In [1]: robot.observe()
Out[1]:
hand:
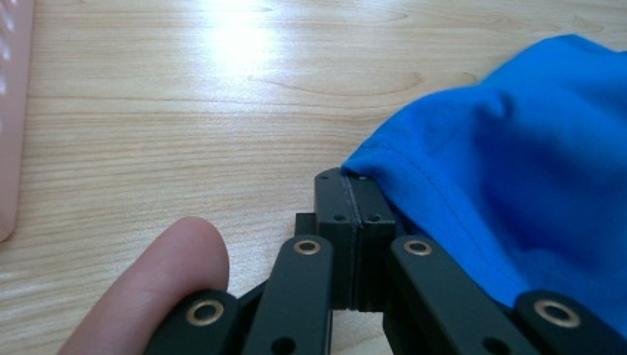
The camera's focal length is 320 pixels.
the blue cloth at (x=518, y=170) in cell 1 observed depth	150 millimetres
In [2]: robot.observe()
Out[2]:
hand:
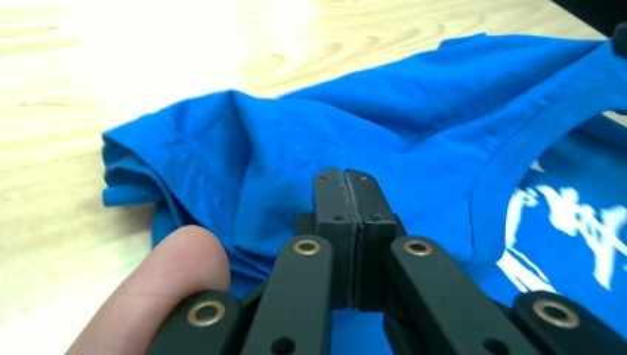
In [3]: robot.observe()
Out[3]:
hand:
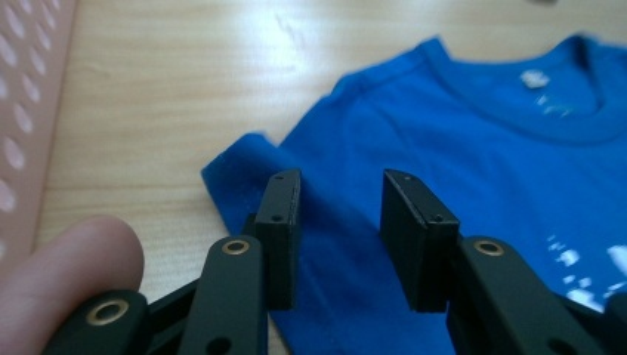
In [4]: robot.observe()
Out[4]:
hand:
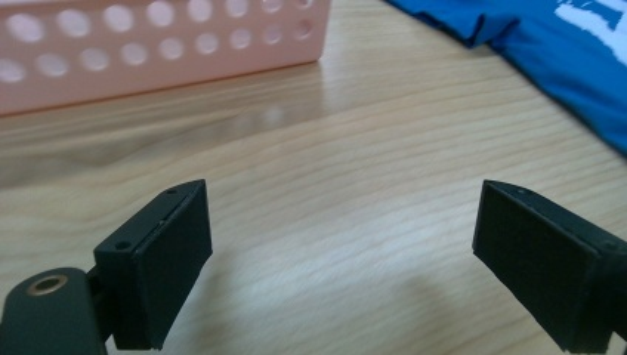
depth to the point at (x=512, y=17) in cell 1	267 millimetres
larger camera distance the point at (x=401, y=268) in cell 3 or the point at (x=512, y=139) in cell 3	the point at (x=512, y=139) in cell 3
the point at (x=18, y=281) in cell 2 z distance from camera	110 millimetres
